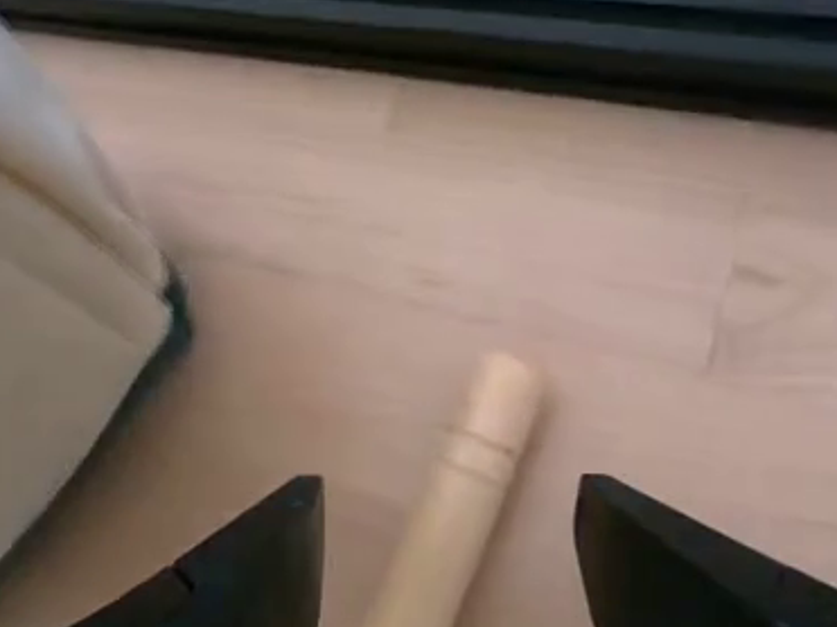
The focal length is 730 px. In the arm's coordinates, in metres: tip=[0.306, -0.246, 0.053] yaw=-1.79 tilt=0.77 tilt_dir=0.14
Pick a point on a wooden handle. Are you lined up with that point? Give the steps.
Wooden handle: at (441, 553)
Going straight down, the gripper lands at: (505, 543)
Gap right in the picture ≈ -0.012 m
Gap up in the picture ≈ -0.002 m
Picture right, in the arm's axes = (cos(yaw), sin(yaw)) = (cos(-1.79), sin(-1.79)) = (-0.217, -0.976)
Picture up, in the arm's axes = (-sin(yaw), cos(yaw)) = (0.976, -0.217)
Move = gap right × picture right + gap up × picture up = -0.012 × (-0.217, -0.976) + (-0.002) × (0.976, -0.217) = (0.001, 0.012) m
New position = tip + move = (0.306, -0.246) + (0.001, 0.012) = (0.307, -0.234) m
Distance to move = √(0.001² + 0.012²) = 0.012 m
Lined up (within 0.02 m)? 0.012 < 0.02, so yes
